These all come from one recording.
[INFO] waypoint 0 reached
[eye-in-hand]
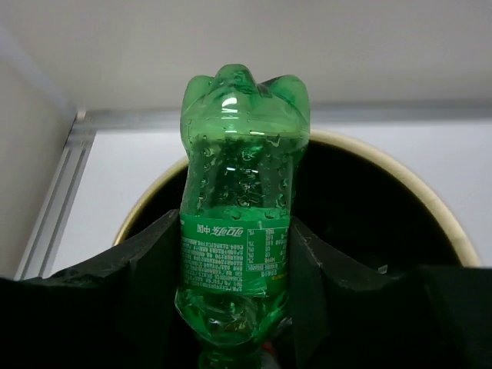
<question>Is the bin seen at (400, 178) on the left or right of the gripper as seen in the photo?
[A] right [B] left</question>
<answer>[A] right</answer>
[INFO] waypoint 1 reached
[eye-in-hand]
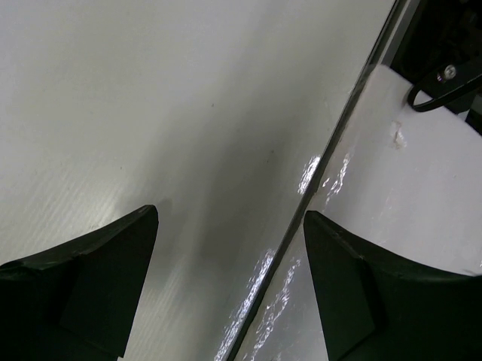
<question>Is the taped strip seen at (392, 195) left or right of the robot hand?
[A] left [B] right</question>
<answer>[B] right</answer>
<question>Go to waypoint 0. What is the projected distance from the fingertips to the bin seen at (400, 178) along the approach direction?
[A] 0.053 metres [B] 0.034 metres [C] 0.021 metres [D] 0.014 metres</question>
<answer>[A] 0.053 metres</answer>
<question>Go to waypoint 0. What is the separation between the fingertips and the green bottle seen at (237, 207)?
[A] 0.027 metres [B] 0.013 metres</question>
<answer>[A] 0.027 metres</answer>
